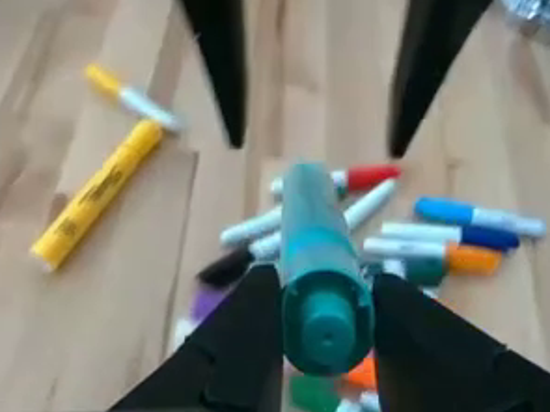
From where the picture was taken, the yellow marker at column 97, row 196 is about 37.4 cm away.
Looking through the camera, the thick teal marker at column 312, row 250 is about 11.2 cm away.
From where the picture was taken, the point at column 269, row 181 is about 40.9 cm away.
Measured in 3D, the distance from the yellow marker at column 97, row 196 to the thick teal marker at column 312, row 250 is 28.7 cm.
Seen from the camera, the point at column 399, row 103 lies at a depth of 16.5 cm.
